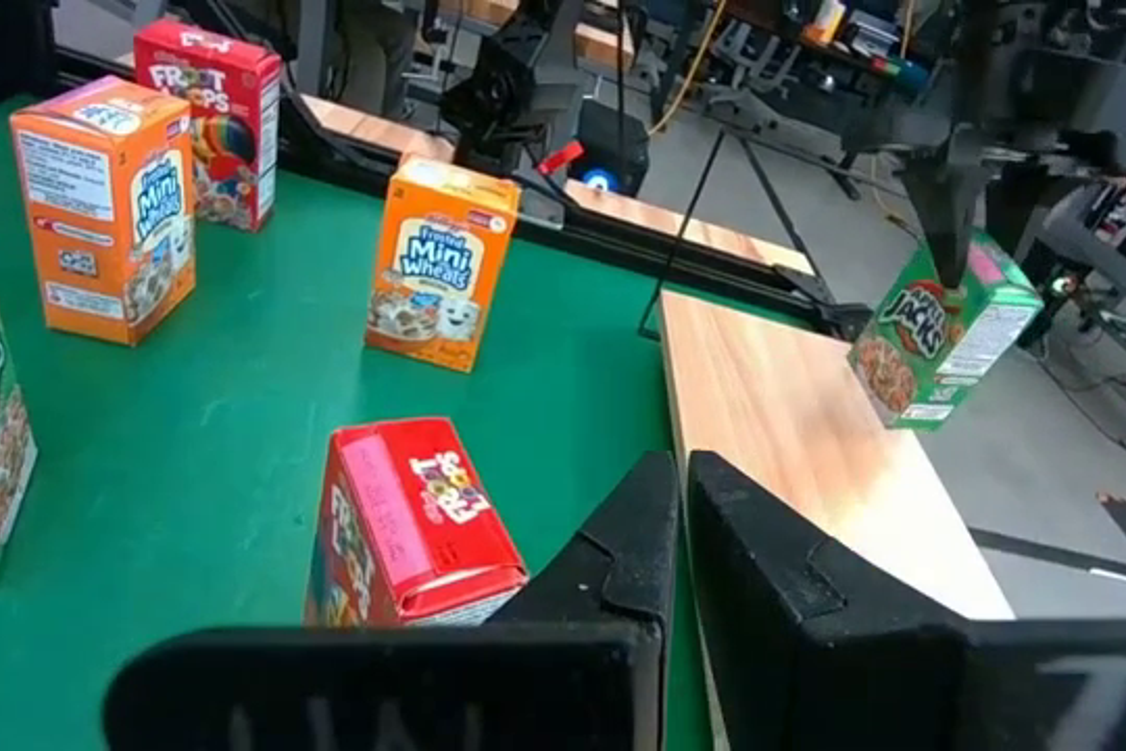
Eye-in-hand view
Grasp planning: width of the green cereal box near (x=937, y=334)?
(A) 3.2 inches
(B) 2.2 inches
(C) 1.1 inches
(D) 1.6 inches
-> A
What depth does the camera see the green cereal box near (x=937, y=334) at?
(A) 24.1 inches
(B) 16.8 inches
-> B
How far does the green cereal box near (x=937, y=334) extend at its longest?
(A) 8.1 inches
(B) 3.3 inches
(C) 12.9 inches
(D) 5.2 inches
-> D
What's the physical length of the orange box near (x=103, y=147)?
(A) 9.3 inches
(B) 16.4 inches
(C) 5.2 inches
-> C
